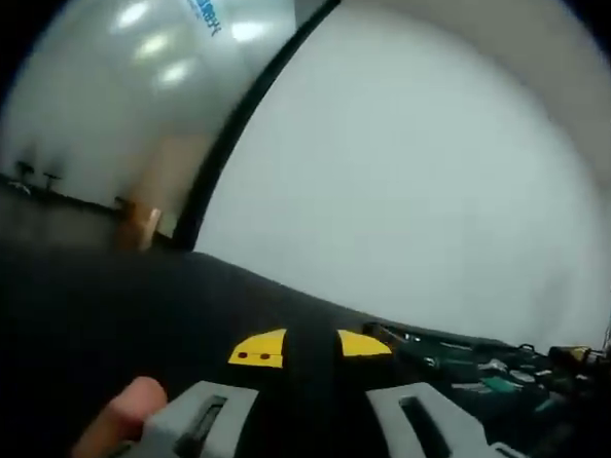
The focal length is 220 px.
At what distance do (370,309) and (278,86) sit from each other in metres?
0.809

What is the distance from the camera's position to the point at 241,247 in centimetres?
61.2

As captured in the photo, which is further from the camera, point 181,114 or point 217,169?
point 217,169

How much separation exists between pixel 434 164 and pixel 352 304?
1.702 ft

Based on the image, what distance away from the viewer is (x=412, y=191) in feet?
1.975

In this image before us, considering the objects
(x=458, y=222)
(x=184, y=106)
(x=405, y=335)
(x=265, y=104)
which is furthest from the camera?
(x=265, y=104)

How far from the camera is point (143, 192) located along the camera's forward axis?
40.2 cm

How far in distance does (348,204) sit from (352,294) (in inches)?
9.95

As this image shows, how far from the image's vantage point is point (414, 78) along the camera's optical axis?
65.3 cm

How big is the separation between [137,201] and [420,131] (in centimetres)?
85.5

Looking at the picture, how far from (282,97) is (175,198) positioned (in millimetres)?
486

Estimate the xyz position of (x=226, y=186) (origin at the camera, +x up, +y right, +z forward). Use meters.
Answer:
(0.131, -0.242, 0.634)

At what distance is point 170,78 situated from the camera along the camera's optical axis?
319mm

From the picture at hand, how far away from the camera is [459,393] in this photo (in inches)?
4.72

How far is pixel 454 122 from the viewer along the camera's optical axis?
62.2 centimetres

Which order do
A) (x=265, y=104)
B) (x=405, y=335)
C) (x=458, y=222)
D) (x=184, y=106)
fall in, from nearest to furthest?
1. (x=405, y=335)
2. (x=184, y=106)
3. (x=458, y=222)
4. (x=265, y=104)

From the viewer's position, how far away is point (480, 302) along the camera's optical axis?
21.58 inches

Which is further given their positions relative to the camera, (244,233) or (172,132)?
(244,233)

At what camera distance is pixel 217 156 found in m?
0.627

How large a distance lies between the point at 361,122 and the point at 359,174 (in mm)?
187

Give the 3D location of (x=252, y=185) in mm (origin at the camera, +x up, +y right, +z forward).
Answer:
(130, -158, 630)

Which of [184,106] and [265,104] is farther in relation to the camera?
[265,104]

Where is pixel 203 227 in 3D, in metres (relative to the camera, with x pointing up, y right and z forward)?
(0.006, -0.316, 0.624)
